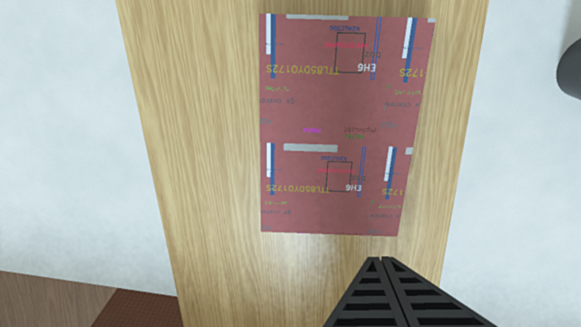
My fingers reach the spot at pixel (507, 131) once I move 15 cm right, 0 cm up and 17 cm forward.
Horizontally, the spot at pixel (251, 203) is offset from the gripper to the left.
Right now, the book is 15 cm from the gripper tips.
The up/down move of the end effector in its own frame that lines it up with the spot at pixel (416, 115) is 2 cm up.
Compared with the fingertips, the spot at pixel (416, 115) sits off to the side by 6 cm right.
